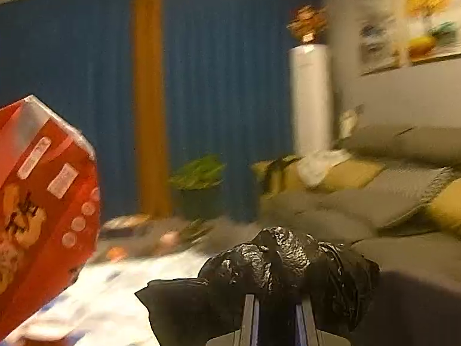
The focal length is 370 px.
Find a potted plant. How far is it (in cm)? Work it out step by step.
Position in the image: (196, 182)
Endpoints: (176, 196), (221, 183)
Size in pixels = √((221 - 176)² + (196 - 183)²) = 47 px
Real size ≈ 19.0 cm
Depth = focal length × real size / size in pixels = 370 × 19.0 / 47 = 149.6 cm
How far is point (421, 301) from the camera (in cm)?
39.8
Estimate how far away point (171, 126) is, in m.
3.227
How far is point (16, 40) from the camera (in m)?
2.519
